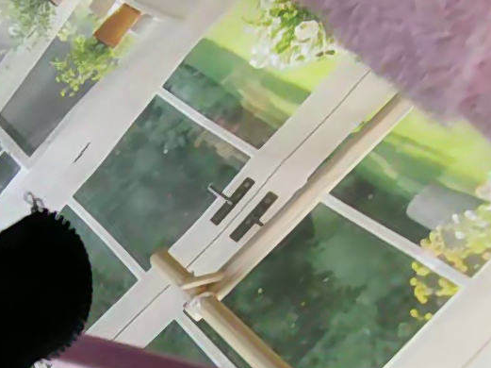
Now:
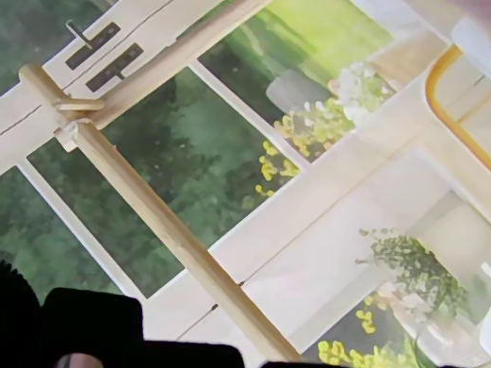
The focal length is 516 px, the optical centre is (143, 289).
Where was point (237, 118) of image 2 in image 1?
[380, 243]
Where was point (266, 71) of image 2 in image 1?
[403, 191]
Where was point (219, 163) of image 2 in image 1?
[366, 292]
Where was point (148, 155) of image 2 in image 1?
[293, 293]
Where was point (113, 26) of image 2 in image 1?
[248, 181]
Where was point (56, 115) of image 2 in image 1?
[181, 293]
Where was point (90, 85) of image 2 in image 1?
[234, 236]
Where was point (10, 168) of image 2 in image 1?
[168, 320]
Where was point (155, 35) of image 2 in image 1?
[287, 180]
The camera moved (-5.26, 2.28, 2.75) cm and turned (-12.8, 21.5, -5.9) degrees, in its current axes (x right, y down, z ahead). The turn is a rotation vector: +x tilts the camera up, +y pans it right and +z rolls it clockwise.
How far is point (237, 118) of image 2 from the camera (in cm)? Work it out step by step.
In image 1: (380, 243)
Lens distortion: small
Corrected for the turn = (380, 243) rotated by (12.8, -21.5, 5.9) degrees = (185, 146)
Parallax in x = 185 − 237 = -52 px
Pixels from centre = 185 − 143 = 42 px
Depth = (focal length × move right − pixels from centre × move ahead) / parallax = (516 × (-5.26) − 42 × 2.75) / (-52) = (-2714.16 − 115.5) / (-52) = -2829.66 / (-52) = 54.4 cm
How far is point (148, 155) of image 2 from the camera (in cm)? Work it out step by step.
In image 1: (293, 293)
Lens distortion: small
Corrected for the turn = (293, 293) rotated by (12.8, -21.5, 5.9) degrees = (101, 182)
Parallax in x = 101 − 148 = -47 px
Pixels from centre = 101 − 143 = -42 px
Depth = (focal length × move right − pixels from centre × move ahead) / parallax = (516 × (-5.26) − (-42) × 2.75) / (-47) = (-2714.16 − (-115.5)) / (-47) = -2598.66 / (-47) = 55.3 cm
